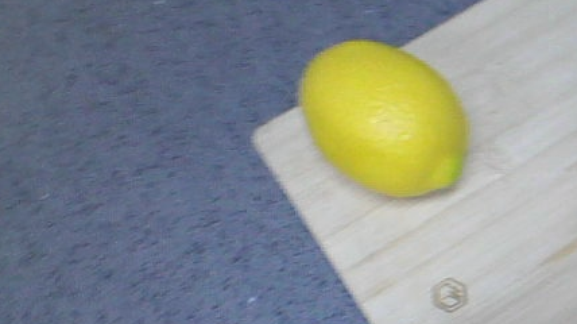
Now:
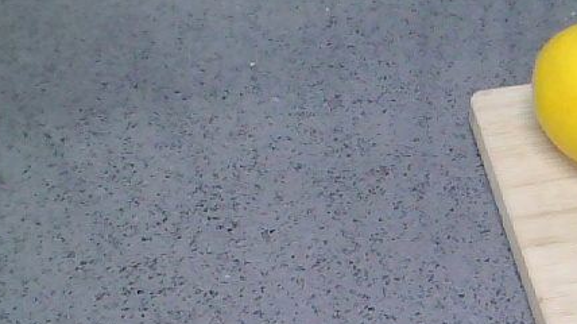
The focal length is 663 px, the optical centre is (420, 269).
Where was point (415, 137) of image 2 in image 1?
[216, 195]
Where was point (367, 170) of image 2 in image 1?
[181, 254]
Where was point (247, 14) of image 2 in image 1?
out of view
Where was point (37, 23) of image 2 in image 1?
out of view
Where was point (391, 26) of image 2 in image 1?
[142, 57]
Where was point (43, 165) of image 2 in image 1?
out of view
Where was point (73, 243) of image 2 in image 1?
out of view
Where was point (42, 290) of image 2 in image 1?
out of view
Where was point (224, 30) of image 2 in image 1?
out of view
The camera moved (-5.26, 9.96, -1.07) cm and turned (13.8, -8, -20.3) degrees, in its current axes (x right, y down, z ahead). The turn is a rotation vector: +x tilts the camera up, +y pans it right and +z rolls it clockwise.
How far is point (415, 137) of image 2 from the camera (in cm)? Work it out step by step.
Match in image 1: (216, 195)
Lens distortion: small
With the camera's turn undone = (216, 195) rotated by (-13.8, 8, 20.3) degrees = (323, 304)
Disparity in y = 304 − 137 = 167 px
Pixels from centre = 304 − 269 = 35 px
Depth = (focal length × move down − pixels from centre × move ahead) / disparity = (663 × 9.96 − 35 × (-1.07)) / 167 = (6603.48 − (-37.45)) / 167 = 6640.93 / 167 = 39.8 cm
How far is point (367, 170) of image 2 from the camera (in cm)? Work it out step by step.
Match in image 1: (181, 254)
Lens distortion: small
With the camera's turn undone = (181, 254) rotated by (-13.8, 8, 20.3) degrees = (270, 346)
Disparity in y = 346 − 170 = 176 px
Pixels from centre = 346 − 269 = 77 px
Depth = (focal length × move down − pixels from centre × move ahead) / disparity = (663 × 9.96 − 77 × (-1.07)) / 176 = (6603.48 − (-82.39)) / 176 = 6685.87 / 176 = 38.0 cm
